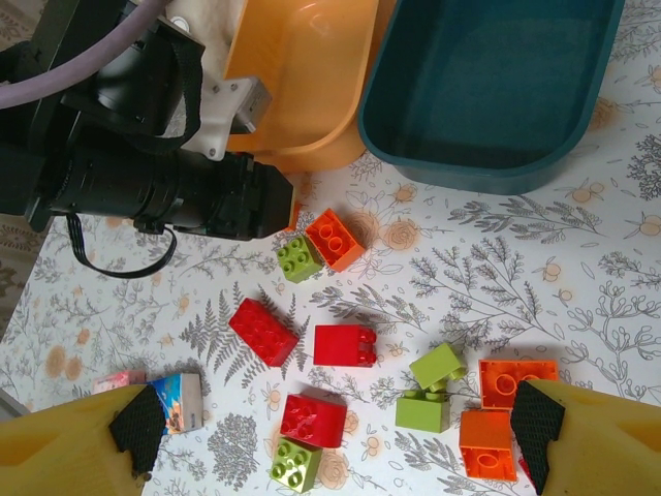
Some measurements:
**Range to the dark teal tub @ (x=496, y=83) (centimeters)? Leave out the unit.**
34.8

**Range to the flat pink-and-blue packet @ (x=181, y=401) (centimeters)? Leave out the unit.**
37.2

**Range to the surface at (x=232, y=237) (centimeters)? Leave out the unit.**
29.4

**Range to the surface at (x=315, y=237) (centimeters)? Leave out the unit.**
36.7

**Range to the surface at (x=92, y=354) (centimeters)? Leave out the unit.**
48.4

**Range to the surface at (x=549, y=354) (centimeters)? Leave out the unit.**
27.7

